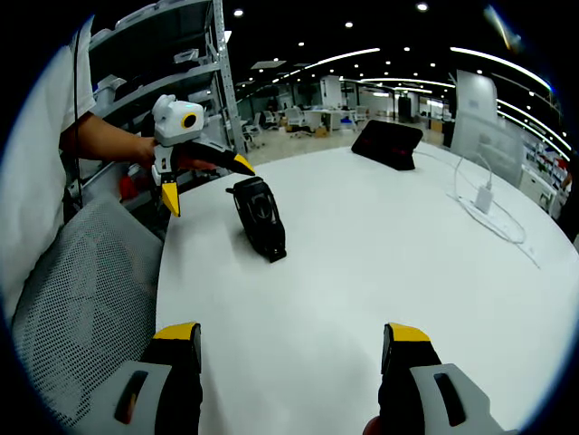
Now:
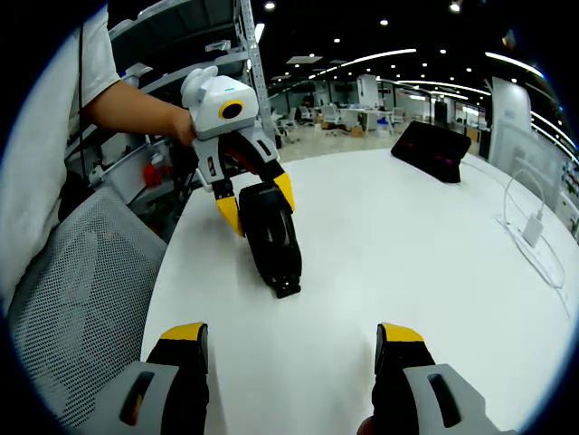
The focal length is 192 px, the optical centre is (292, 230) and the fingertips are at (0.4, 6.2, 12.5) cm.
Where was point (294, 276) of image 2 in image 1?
[281, 244]
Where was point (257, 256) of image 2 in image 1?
[252, 231]
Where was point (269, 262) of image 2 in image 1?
[261, 235]
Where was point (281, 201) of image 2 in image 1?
[267, 189]
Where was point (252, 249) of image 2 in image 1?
[247, 227]
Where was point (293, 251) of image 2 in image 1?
[279, 225]
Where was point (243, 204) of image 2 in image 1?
[238, 194]
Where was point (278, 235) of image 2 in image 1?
[267, 212]
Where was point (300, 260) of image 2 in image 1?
[284, 234]
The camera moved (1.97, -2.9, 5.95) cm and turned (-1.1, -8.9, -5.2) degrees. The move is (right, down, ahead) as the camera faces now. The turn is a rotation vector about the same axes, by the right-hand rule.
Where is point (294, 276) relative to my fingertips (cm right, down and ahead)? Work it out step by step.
Same point in image 1: (281, 244)
Lens distortion: small
With the camera's turn undone = (281, 244) rotated by (1.1, 8.9, 5.2) degrees = (310, 241)
Shift in y = 241 - 276 = -35 px
Pixels from centre = 241 - 230 = 11 px
Depth = (focal length × move down - pixels from centre × move ahead) / shift = (192 × (-2.9) - 11 × 5.95) / (-35) = (-556.8 - 65.45) / (-35) = -622.25 / (-35) = 17.8 cm
Right of the camera = (x - centre x) × depth / focal length = (294 - 292) × 17.8 / 192 = 0.2 cm
Down from the camera = (y - centre y) × depth / focal length = (276 - 230) × 17.8 / 192 = 4.3 cm
Offset = (right, down, depth) - fingertips = (0.2, 4.3, 17.8) - (0.4, 6.2, 12.5) = (-0.2, -1.9, 5.3) cm
Between the fingers? no
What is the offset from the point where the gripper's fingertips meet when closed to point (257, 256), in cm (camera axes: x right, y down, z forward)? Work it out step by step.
Same point in image 1: (252, 231)
Lens distortion: small
With the camera's turn undone = (252, 231) rotated by (1.1, 8.9, 5.2) degrees = (283, 225)
Shift in y = 225 - 256 = -31 px
Pixels from centre = 225 - 230 = -5 px
Depth = (focal length × move down - pixels from centre × move ahead) / shift = (192 × (-2.9) - (-5) × 5.95) / (-31) = (-556.8 - (-29.75)) / (-31) = -527.05 / (-31) = 17.0 cm
Right of the camera = (x - centre x) × depth / focal length = (257 - 292) × 17.0 / 192 = -3.1 cm
Down from the camera = (y - centre y) × depth / focal length = (256 - 230) × 17.0 / 192 = 2.3 cm
Offset = (right, down, depth) - fingertips = (-3.1, 2.3, 17.0) - (0.4, 6.2, 12.5) = (-3.5, -3.9, 4.5) cm
Between the fingers? no
